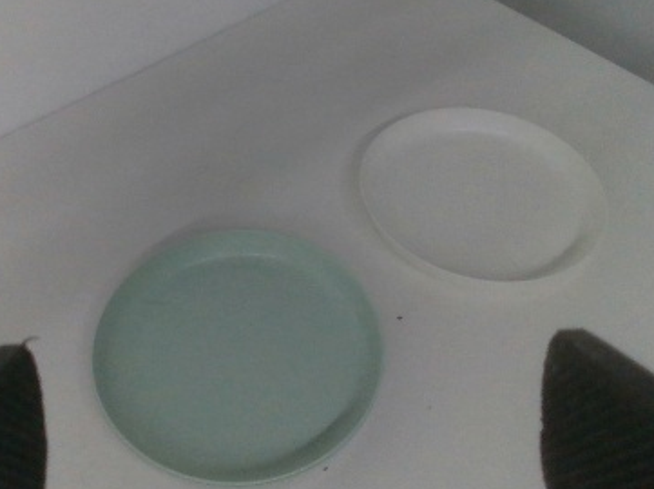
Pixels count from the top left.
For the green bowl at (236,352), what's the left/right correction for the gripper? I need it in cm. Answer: left 2.3
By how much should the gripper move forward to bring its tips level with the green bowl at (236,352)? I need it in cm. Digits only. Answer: 36.6
